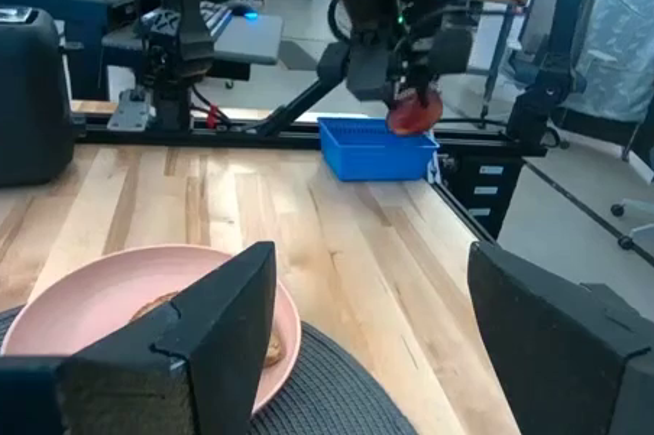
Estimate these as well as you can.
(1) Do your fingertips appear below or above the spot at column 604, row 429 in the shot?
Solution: Above.
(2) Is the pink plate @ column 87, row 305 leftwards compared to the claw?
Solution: Yes.
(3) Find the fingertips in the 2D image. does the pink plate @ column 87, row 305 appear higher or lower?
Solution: Lower.
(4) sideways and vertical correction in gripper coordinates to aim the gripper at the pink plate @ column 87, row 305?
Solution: Left 203 mm, then down 163 mm.
